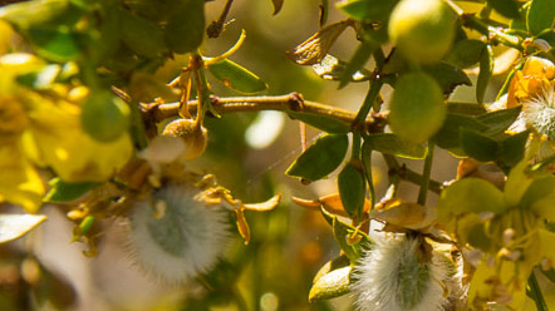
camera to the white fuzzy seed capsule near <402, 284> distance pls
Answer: 15.1 centimeters.
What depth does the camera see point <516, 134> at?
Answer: 15.4 centimeters.
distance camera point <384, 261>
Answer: 15.2 centimeters.
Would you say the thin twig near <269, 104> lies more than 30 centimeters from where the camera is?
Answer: No.
